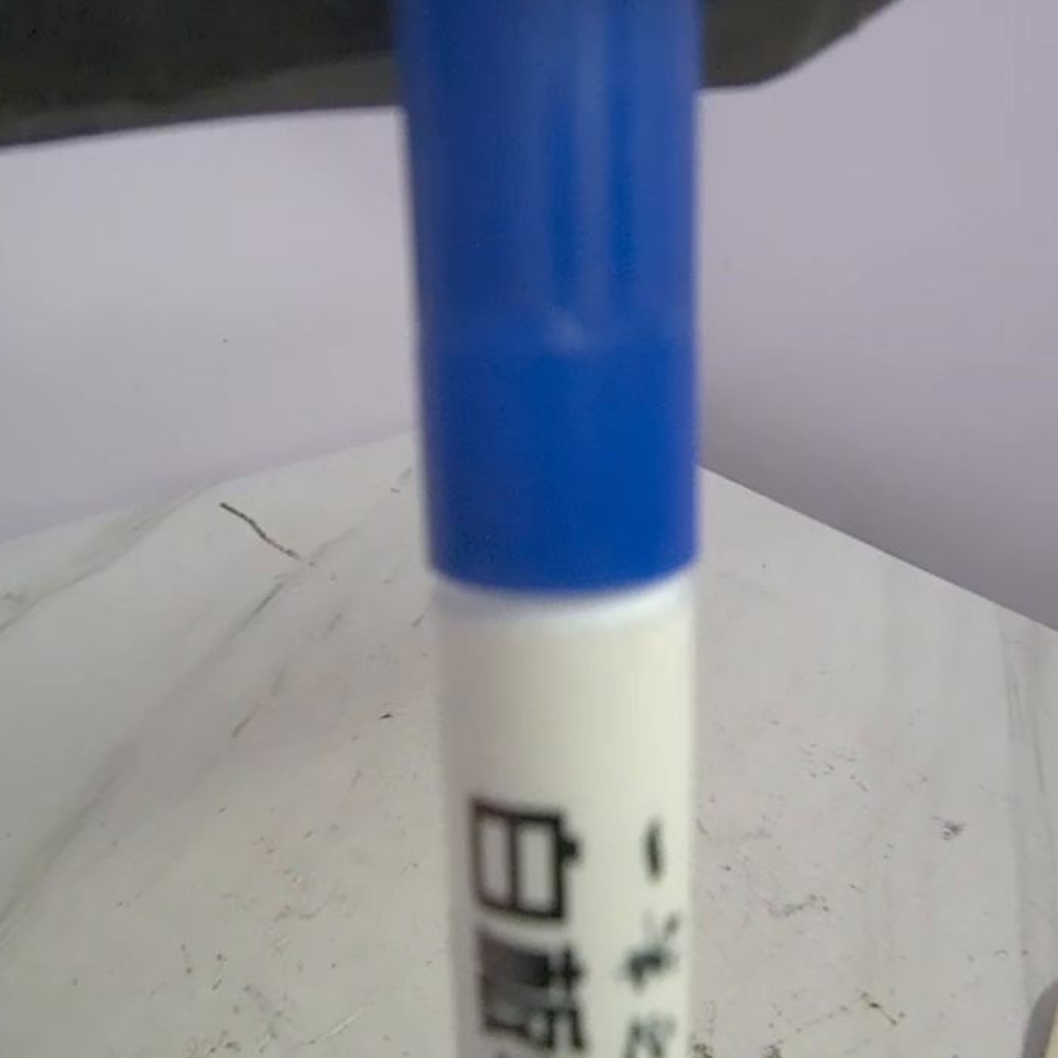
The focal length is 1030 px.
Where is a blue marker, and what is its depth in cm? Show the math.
Pixel: (550, 932)
Edges: (440, 630), (691, 630)
Apparent size = 691 - 440 = 251 px
Actual size ~ 1.2 cm
Depth = focal length * actual size / apparent size = 1030 * 1.2 / 251 = 4.9 cm
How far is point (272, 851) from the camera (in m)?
0.345
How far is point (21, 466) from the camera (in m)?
0.479
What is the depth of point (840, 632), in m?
0.507
